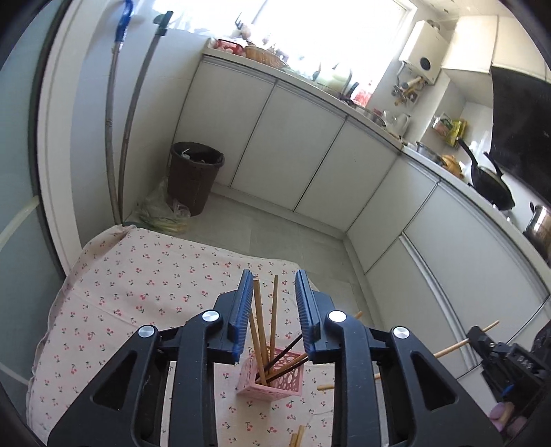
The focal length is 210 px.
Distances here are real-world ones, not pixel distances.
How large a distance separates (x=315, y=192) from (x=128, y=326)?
112.1 cm

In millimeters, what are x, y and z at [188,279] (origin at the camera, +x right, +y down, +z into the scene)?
(-185, 117, 416)

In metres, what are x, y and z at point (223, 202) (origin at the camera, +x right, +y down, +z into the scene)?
(-0.299, -0.127, 1.202)

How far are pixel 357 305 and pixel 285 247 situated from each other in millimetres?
497

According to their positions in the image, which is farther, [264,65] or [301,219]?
[301,219]

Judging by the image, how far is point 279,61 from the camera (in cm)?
89.3

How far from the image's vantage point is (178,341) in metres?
0.064

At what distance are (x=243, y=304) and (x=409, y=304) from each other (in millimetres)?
916

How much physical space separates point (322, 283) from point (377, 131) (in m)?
0.862

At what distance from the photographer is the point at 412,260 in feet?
2.604

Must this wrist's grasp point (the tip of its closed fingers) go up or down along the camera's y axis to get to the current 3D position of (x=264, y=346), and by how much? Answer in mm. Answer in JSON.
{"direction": "down", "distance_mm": 139}

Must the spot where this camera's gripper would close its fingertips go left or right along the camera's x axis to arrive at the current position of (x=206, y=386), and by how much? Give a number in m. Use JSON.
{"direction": "left", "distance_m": 0.020}

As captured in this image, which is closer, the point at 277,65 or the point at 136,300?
the point at 136,300

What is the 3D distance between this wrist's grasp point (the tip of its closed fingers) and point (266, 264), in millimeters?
435

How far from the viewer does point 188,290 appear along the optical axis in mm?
396

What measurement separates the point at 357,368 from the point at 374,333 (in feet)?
0.083

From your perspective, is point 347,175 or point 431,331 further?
point 347,175

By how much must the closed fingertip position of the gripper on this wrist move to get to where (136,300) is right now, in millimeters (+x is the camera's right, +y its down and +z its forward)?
(-264, 110, 192)

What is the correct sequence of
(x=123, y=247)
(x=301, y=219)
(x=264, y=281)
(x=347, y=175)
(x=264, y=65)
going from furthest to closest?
(x=301, y=219) > (x=347, y=175) > (x=264, y=65) > (x=264, y=281) > (x=123, y=247)

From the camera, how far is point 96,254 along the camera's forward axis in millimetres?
346

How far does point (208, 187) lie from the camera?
933mm

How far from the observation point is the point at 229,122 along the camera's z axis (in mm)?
962

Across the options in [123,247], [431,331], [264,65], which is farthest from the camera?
[264,65]

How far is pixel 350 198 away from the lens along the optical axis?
124.0 centimetres

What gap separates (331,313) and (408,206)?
1.056 m

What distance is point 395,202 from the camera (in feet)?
3.329

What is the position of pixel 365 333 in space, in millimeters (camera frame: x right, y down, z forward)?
(33, 39, 64)
